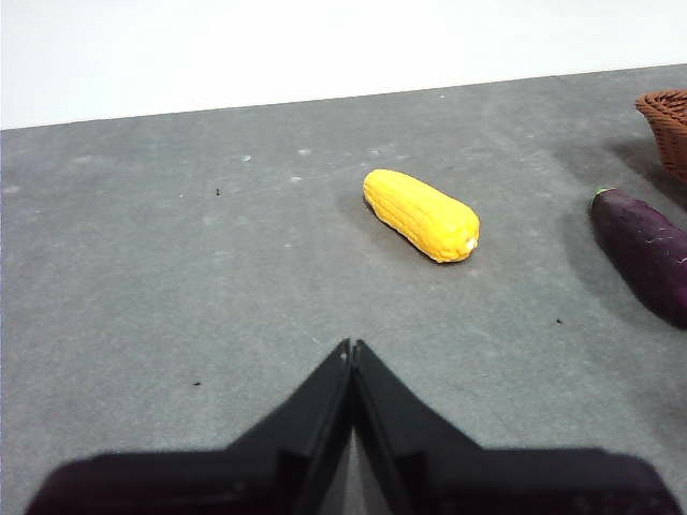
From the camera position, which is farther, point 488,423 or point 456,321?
point 456,321

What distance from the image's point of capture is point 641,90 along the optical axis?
0.68 m

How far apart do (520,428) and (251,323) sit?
170 millimetres

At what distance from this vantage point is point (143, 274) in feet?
1.20

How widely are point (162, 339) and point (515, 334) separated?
0.715 ft

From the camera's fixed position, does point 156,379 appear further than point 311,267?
No

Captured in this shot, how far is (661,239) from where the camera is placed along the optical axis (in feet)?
1.01

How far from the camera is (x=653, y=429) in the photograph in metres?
0.24

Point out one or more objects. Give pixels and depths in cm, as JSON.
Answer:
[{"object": "basket", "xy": [668, 122], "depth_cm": 42.5}, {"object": "eggplant", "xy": [644, 249], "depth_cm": 31.7}]

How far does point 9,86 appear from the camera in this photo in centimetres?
64.4

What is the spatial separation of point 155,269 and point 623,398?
0.32m

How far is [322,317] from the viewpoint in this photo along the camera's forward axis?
12.46 inches

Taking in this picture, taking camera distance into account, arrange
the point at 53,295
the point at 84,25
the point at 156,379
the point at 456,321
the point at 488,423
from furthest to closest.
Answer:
1. the point at 84,25
2. the point at 53,295
3. the point at 456,321
4. the point at 156,379
5. the point at 488,423

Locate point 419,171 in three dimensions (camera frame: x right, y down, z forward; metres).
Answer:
(0.069, -0.089, 0.499)

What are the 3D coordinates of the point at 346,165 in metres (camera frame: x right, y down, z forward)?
(-0.006, -0.099, 0.520)

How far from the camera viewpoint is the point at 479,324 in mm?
305

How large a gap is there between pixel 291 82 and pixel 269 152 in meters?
0.20

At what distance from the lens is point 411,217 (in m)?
0.36
